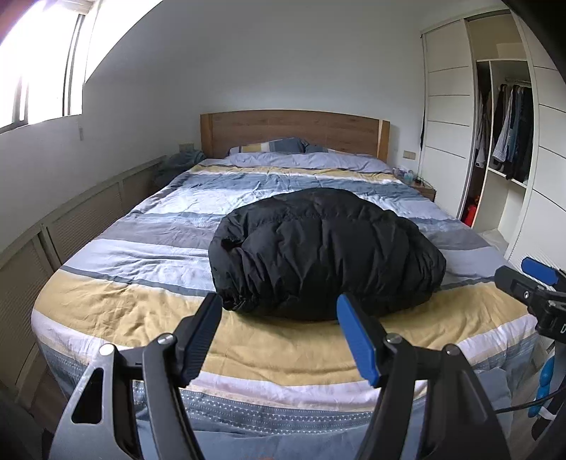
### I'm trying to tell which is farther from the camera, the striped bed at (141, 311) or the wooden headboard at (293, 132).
the wooden headboard

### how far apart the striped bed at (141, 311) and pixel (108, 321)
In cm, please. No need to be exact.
about 9 cm

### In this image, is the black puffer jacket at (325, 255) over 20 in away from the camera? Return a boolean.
false

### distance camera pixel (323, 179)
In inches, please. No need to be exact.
about 54 in

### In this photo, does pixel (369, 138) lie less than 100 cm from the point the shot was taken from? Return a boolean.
false

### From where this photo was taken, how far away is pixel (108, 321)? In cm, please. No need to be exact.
about 35 cm

